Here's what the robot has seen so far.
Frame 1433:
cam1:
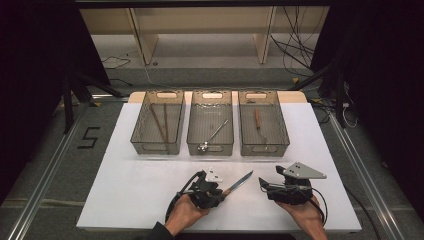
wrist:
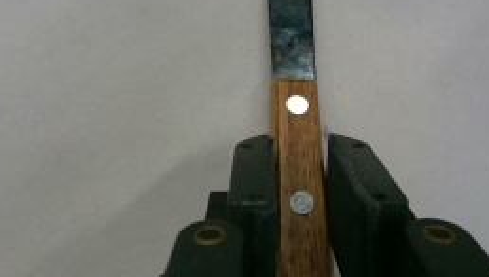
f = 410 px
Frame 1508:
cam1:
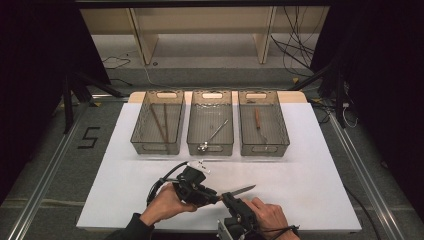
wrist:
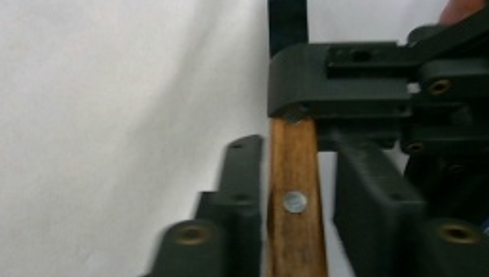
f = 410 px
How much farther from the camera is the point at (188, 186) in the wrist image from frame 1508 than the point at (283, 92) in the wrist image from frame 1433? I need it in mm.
69 millimetres
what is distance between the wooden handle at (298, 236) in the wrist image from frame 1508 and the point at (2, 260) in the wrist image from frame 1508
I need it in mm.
approx. 111 millimetres
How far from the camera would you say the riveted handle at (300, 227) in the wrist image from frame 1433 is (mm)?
approx. 83 millimetres
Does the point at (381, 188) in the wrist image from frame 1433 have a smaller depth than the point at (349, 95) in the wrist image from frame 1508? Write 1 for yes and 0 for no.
1
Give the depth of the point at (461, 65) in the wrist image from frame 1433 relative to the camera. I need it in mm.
approx. 137 millimetres
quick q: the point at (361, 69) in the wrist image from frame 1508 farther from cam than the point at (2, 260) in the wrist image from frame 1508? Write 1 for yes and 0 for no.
0
